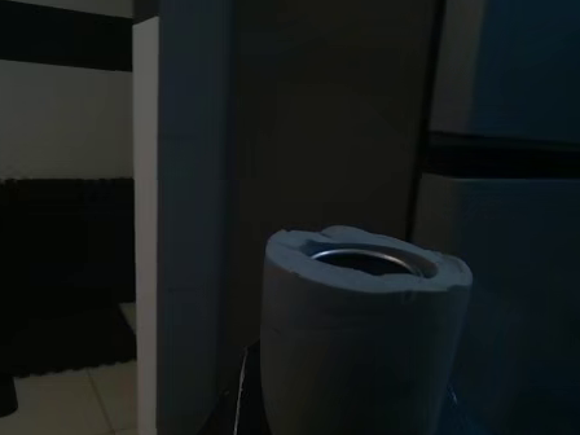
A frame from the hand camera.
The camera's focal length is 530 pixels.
[request] Report the depth value at the spot at pixel column 308, row 251.
A: 7.5cm B: 12.4cm
[reply] A: 7.5cm
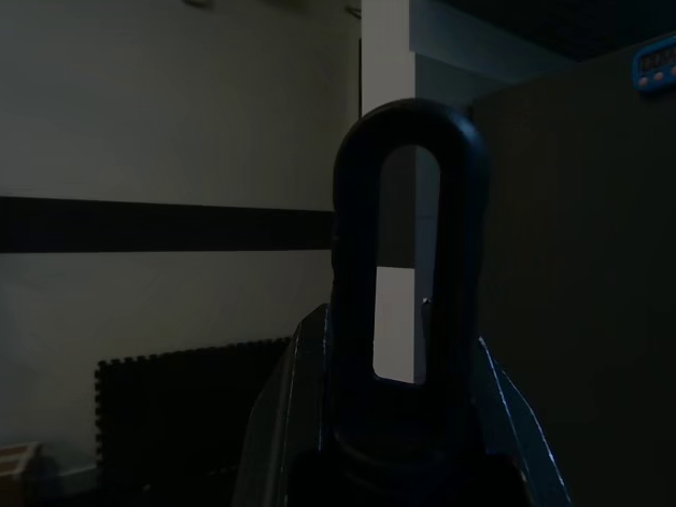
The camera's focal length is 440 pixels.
[request] Report the depth value at the spot at pixel column 475, row 103.
A: 142.0cm B: 84.2cm
[reply] B: 84.2cm
